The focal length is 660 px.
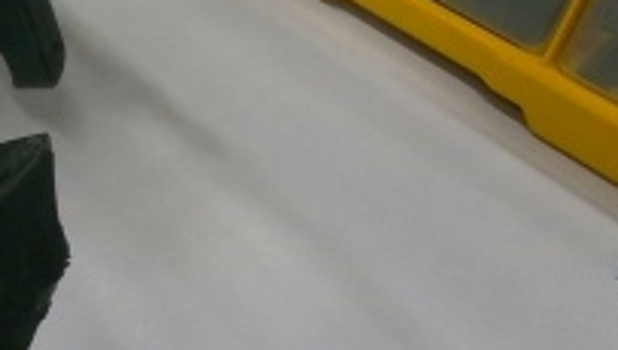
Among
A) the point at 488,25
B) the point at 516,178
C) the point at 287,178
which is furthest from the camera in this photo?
the point at 488,25

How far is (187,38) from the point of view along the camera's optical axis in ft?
0.923

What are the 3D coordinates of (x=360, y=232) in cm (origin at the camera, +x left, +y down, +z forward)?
(-1.6, 1.8, 21.8)

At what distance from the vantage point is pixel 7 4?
0.615 feet

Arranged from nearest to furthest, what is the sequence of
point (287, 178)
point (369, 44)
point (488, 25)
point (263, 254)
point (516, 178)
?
point (263, 254) < point (287, 178) < point (516, 178) < point (488, 25) < point (369, 44)

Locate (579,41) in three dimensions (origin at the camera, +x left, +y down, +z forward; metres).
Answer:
(-0.108, -0.054, 0.266)

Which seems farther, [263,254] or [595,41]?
[595,41]

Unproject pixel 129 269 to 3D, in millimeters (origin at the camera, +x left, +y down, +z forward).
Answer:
(51, 27, 187)

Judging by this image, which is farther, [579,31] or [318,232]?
[579,31]

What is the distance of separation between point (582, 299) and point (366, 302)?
7.4cm

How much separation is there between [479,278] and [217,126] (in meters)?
0.104

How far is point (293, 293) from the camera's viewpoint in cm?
19.4

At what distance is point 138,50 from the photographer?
267 mm

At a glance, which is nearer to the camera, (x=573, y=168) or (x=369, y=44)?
(x=573, y=168)

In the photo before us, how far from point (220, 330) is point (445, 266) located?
7.8 centimetres

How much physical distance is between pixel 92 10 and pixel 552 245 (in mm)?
208

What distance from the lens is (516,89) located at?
0.281 metres

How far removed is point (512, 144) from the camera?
0.275 m

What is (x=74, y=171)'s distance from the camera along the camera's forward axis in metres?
0.210

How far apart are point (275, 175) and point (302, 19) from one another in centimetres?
11.4

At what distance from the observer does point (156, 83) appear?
0.832 feet

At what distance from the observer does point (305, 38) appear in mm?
302

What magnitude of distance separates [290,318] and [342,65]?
0.456ft
